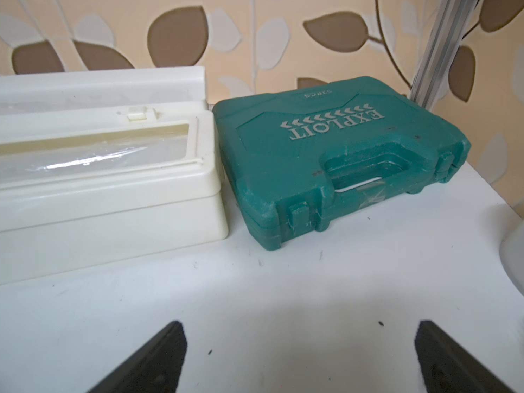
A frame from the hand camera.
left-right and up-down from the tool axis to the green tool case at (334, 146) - right: 4 centimetres / up: 3 centimetres
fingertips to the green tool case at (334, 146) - 17 centimetres
